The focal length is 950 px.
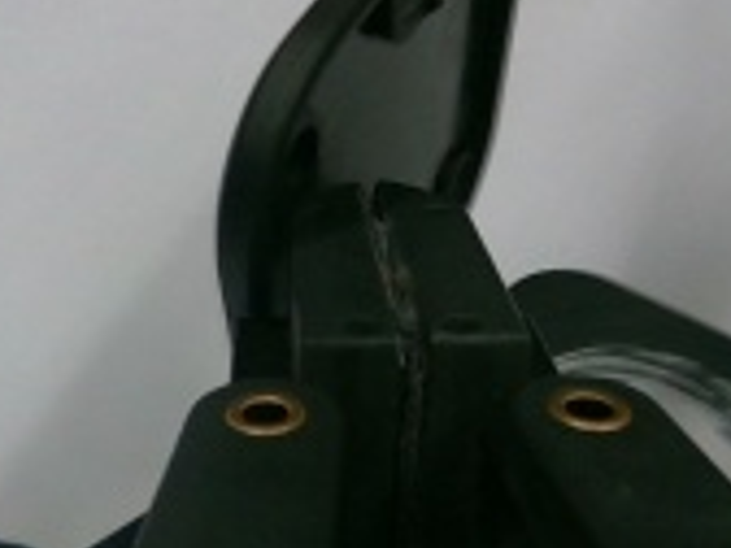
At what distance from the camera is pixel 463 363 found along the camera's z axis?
0.279 ft

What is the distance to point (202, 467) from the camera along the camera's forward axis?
0.07 m

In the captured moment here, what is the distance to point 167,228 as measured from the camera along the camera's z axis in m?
0.27

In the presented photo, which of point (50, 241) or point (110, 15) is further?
point (110, 15)

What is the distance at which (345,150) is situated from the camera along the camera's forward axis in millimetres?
125

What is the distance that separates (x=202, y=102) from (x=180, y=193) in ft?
0.12

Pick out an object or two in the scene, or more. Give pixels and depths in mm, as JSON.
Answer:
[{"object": "lid", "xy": [389, 84], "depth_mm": 132}]

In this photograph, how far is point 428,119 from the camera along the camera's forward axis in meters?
0.16

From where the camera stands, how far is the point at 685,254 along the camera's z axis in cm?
28.9

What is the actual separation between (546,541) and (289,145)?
0.172 ft

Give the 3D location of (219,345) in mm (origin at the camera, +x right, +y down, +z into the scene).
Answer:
(-39, 19, 249)

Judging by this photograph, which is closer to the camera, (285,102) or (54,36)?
(285,102)

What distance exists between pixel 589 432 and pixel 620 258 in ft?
0.72

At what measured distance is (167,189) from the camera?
277 millimetres

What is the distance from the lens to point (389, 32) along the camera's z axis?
0.12 m

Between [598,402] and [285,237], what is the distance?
0.04 meters

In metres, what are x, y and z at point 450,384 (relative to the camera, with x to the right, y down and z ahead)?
(0.007, 0.010, 0.085)
